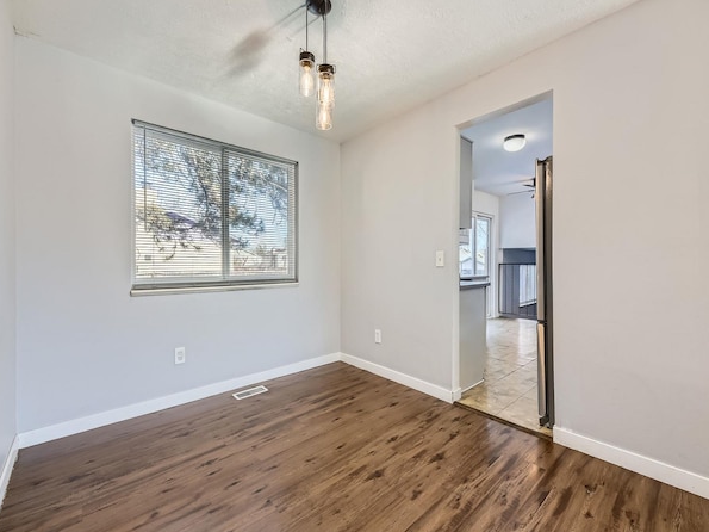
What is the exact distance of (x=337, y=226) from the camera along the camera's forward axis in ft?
12.0

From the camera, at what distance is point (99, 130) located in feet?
7.24

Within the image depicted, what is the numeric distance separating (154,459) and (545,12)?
3.34 meters

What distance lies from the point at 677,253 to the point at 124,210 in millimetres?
3349

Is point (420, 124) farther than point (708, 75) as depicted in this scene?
Yes

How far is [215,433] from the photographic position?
215 cm

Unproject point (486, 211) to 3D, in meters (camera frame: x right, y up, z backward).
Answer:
(2.67, 1.09, -6.44)

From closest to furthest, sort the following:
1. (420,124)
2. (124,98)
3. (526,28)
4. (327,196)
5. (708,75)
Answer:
1. (708,75)
2. (526,28)
3. (124,98)
4. (420,124)
5. (327,196)

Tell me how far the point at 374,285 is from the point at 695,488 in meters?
2.42

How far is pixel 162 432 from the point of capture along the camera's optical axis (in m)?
2.15

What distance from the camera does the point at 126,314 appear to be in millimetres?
2318

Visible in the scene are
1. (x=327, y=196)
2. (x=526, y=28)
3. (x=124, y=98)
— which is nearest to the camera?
(x=526, y=28)

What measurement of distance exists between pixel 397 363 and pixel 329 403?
0.79 metres

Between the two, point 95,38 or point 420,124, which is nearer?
point 95,38

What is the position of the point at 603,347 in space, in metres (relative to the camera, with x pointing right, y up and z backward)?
(1.42, -0.47, -1.82)

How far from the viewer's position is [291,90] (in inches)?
99.2

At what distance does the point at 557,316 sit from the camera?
2.00m

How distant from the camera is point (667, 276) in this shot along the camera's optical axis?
1.61 m

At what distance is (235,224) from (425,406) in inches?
87.7

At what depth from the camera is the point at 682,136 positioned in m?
1.57

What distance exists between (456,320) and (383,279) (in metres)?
0.85

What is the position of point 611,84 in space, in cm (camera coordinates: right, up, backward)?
(144, 102, -178)

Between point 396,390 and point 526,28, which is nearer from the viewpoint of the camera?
point 526,28
